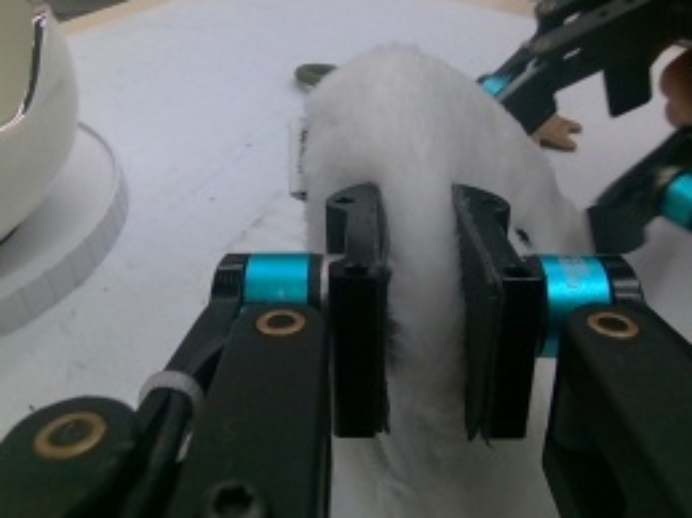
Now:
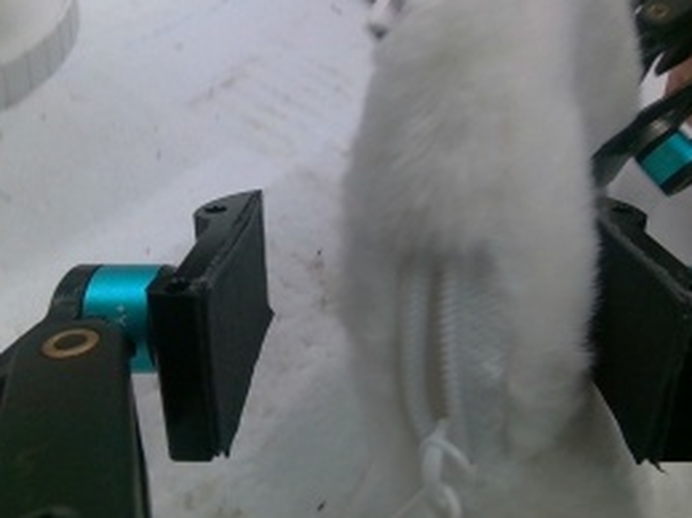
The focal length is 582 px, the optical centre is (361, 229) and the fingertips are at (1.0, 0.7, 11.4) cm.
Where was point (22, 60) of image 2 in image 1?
[84, 244]
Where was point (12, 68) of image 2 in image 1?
[76, 253]
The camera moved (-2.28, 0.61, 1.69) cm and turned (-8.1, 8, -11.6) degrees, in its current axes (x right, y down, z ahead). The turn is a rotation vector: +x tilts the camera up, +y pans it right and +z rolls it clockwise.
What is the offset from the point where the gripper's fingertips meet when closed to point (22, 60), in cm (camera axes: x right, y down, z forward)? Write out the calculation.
Match in image 1: (84, 244)
Lens distortion: small
Corrected for the turn = (84, 244) rotated by (8.1, -8, 11.6) degrees = (-16, 89)
Shift in x = -16 - 22 = -38 px
Pixels from centre = -16 - 361 = -377 px
Depth = (focal length * move right - pixels from centre * move ahead) / shift = (582 * (-2.28) - (-377) * 1.69) / (-38) = (-1326.96 - (-637.13)) / (-38) = -689.83 / (-38) = 18.2 cm
Right of the camera ≈ -10.7 cm
Down from the camera ≈ -5.4 cm
Offset = (right, down, depth) - fingertips = (-10.7, -5.4, 18.2) - (1.0, 0.7, 11.4) = (-11.7, -6.1, 6.8) cm
Between the fingers? no
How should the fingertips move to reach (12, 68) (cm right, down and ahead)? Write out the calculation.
Match in image 1: (76, 253)
Lens distortion: small
Corrected for the turn = (76, 253) rotated by (8.1, -8, 11.6) degrees = (-27, 97)
Shift in x = -27 - 12 = -39 px
Pixels from centre = -27 - 361 = -388 px
Depth = (focal length * move right - pixels from centre * move ahead) / shift = (582 * (-2.28) - (-388) * 1.69) / (-39) = (-1326.96 - (-655.72)) / (-39) = -671.24 / (-39) = 17.2 cm
Right of the camera ≈ -10.4 cm
Down from the camera ≈ -4.9 cm
Offset = (right, down, depth) - fingertips = (-10.4, -4.9, 17.2) - (1.0, 0.7, 11.4) = (-11.4, -5.6, 5.8) cm
Between the fingers? no
